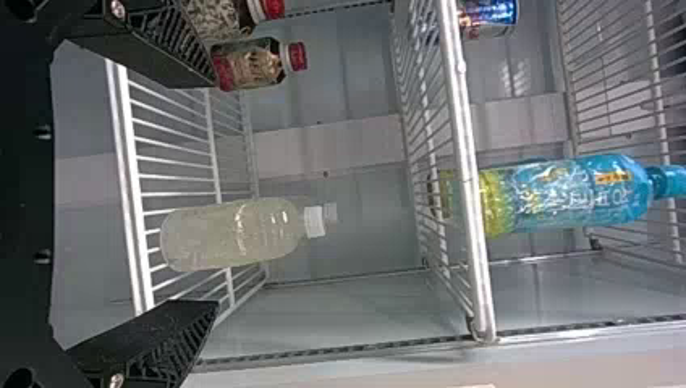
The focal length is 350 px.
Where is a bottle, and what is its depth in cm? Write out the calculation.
Position in the image: (241, 231)
Edge pixels: (244, 201), (253, 262)
Apparent span = √((253 - 244)² + (262 - 201)²) = 62 px
Real span ≈ 5.8 cm
Distance = focal length · real span / apparent span = 350 · 5.8 / 62 = 32.7 cm
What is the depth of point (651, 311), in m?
0.329
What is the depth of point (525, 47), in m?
0.620
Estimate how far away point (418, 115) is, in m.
0.593
